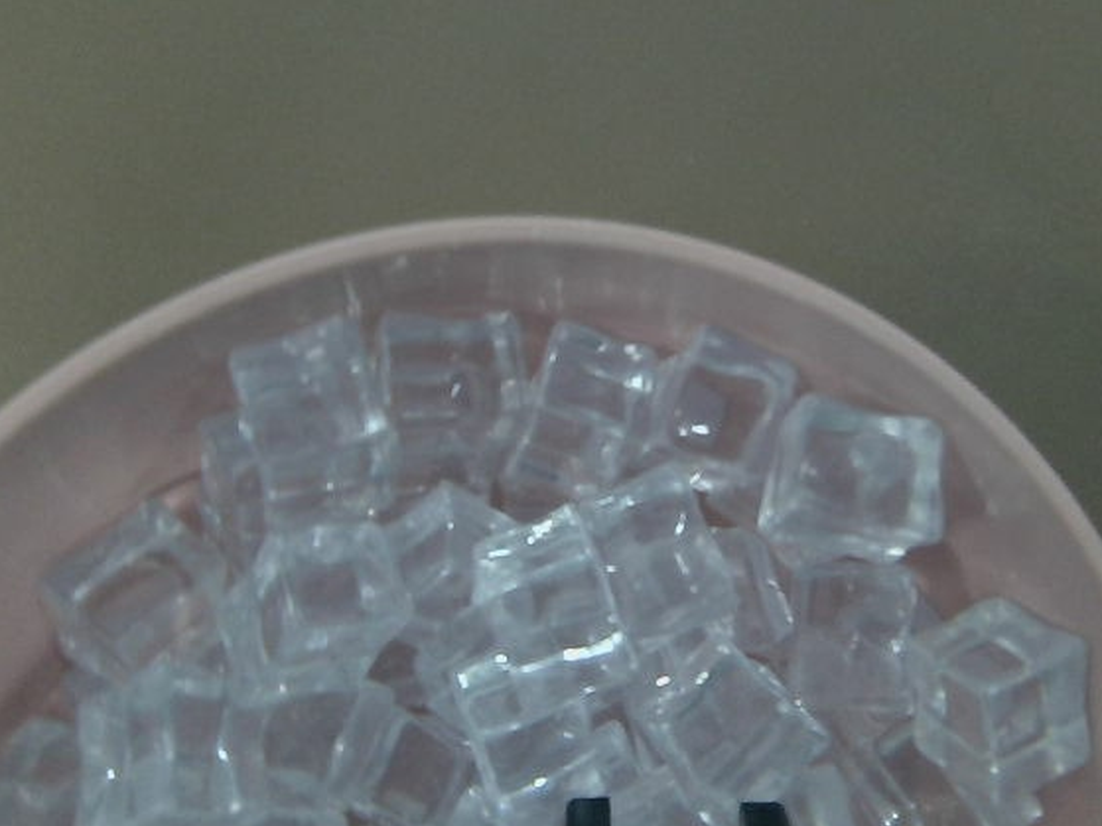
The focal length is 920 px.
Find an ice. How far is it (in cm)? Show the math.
Position in the image: (131, 598)
Edges: (62, 645), (214, 546)
Size in the image = √((214 - 62)² + (645 - 546)²) = 181 px
Physical size ≈ 2.9 cm
Depth = focal length · physical size / size in the image = 920 · 2.9 / 181 = 14.7 cm
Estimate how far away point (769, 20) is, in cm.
23.7
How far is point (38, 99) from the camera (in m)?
0.21
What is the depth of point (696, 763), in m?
0.16
